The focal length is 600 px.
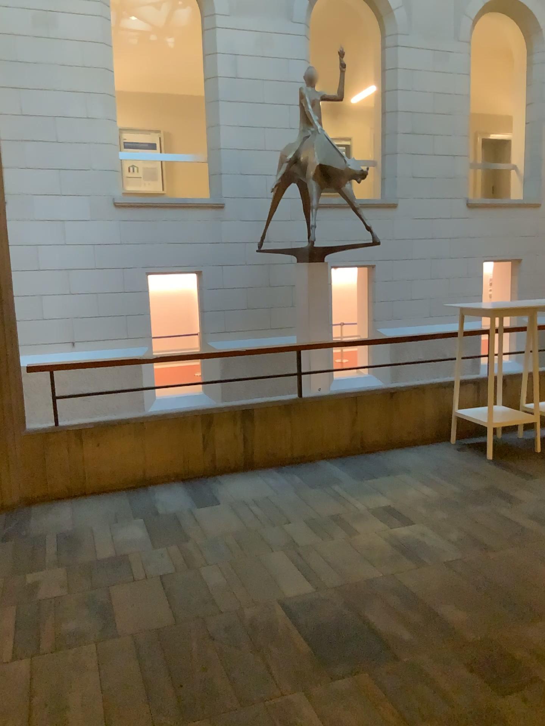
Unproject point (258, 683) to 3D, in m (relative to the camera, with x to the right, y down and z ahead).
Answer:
(-0.05, 1.23, 2.25)

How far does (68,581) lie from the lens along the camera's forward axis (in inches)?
119

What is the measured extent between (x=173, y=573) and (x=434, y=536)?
145 centimetres

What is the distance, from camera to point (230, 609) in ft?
8.93

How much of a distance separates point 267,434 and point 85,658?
247 cm

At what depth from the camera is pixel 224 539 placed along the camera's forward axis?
135 inches

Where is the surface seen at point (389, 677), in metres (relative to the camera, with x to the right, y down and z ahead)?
(0.44, 1.21, 2.25)

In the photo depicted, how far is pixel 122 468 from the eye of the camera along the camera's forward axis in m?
4.32

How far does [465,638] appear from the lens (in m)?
2.46

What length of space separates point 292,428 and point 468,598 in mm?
2224

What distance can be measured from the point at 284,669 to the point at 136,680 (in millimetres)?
560

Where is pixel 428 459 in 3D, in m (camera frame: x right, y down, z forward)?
(1.23, 0.82, 4.71)

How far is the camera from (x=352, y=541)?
11.0 ft

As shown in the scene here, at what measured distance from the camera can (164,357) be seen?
4.50m

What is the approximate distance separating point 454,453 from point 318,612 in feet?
8.25

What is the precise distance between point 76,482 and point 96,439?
320mm

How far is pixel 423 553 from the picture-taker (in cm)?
318

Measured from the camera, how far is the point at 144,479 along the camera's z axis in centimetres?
439
